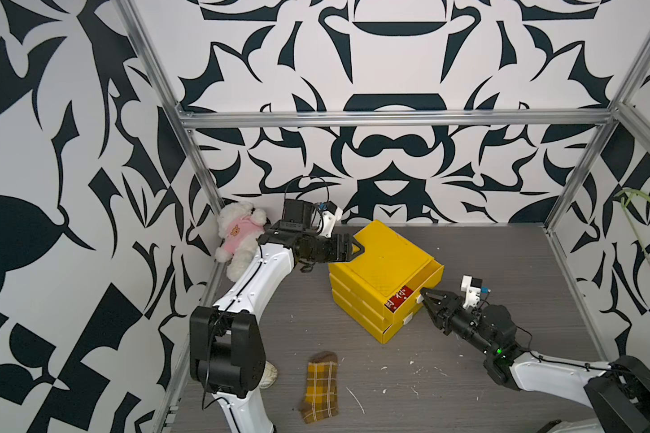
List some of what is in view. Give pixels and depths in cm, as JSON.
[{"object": "yellow plaid sock", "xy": [321, 402], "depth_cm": 83.2}, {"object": "green plastic hoop", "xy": [634, 192], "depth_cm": 84.7}, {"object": "white teddy bear pink shirt", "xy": [240, 224], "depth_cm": 109.3}, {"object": "aluminium frame", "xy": [617, 117], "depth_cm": 90.5}]
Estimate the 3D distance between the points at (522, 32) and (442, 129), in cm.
28.9
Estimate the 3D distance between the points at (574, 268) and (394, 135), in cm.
75.6
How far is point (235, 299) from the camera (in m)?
0.518
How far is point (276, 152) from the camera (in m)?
1.041
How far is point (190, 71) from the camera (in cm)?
86.3
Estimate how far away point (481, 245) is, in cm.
122.0
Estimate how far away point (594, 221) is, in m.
1.046
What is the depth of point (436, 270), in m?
0.824
